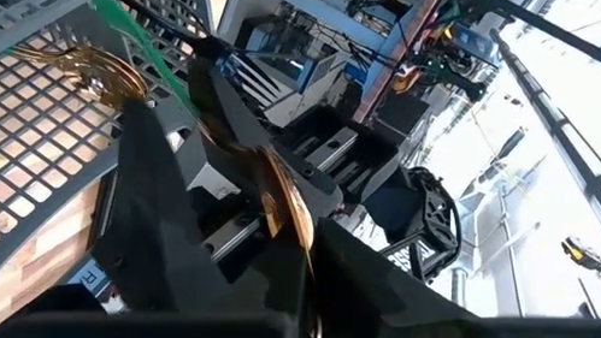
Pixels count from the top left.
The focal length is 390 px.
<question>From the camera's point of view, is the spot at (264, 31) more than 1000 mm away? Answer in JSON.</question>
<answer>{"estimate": true}</answer>
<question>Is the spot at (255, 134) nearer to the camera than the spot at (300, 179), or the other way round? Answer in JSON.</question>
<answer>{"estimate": "spot at (255, 134)"}</answer>
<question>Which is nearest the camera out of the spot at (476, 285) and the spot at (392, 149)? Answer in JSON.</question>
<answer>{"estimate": "spot at (392, 149)"}</answer>
